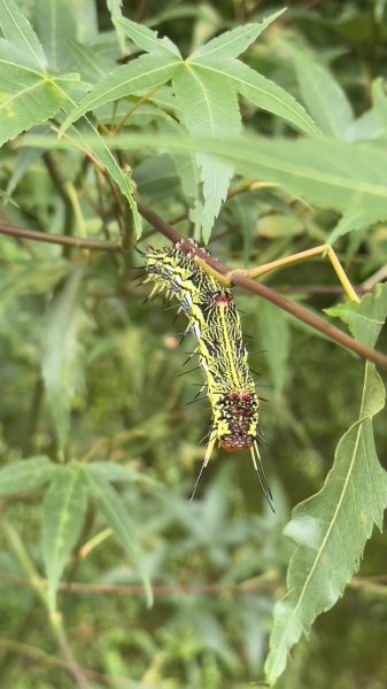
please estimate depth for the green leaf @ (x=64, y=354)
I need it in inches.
Close to 15.6 in.
